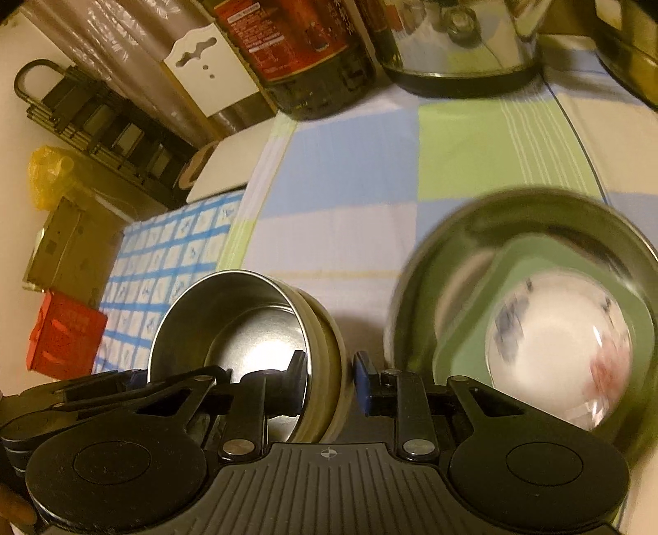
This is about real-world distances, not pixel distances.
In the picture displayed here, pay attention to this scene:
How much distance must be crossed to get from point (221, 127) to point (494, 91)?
1.37 m

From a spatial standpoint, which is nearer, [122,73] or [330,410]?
[330,410]

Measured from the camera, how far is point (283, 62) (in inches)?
11.53

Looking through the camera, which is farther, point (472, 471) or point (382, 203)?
point (382, 203)

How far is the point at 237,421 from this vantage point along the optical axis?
0.221 feet

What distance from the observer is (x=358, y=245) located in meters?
0.26

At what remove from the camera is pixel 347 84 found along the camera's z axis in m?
0.33

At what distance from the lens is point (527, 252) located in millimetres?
182

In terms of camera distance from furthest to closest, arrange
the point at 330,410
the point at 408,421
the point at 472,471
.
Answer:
the point at 330,410
the point at 408,421
the point at 472,471

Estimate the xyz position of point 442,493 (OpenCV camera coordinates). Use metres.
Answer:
(0.020, 0.037, 0.043)

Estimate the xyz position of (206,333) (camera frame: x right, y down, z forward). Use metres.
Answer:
(-0.074, 0.029, 0.176)

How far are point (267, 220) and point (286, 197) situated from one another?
0.03 metres

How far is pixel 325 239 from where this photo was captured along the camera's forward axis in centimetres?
28.2

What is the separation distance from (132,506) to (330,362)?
0.10 meters

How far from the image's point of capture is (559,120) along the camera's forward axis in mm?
219

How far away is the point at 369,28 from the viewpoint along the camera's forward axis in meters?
0.28

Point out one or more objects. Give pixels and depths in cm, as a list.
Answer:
- green square dish (461, 354): 18.5 cm
- checked tablecloth (350, 173): 30.6 cm
- white bowl (559, 342): 15.6 cm

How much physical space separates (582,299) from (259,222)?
12.37 inches
